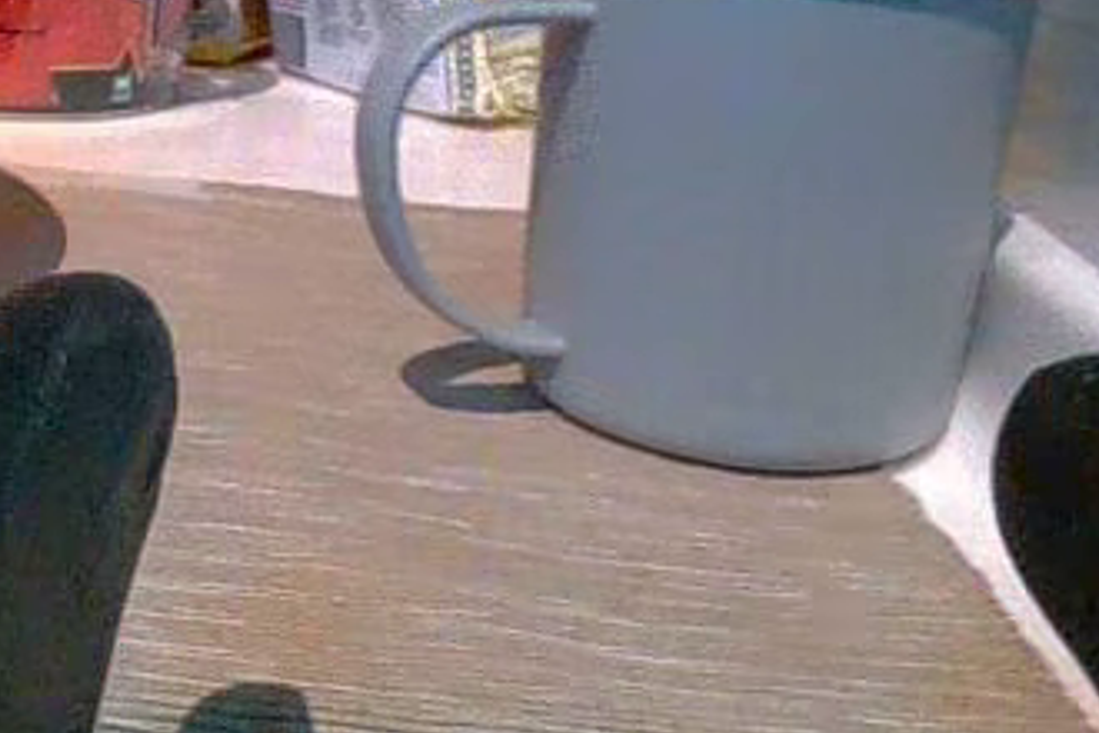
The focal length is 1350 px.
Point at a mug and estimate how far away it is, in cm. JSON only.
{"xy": [770, 104], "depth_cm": 19.1}
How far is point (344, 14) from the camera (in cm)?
50.7
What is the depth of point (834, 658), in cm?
16.4
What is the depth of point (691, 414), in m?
0.21
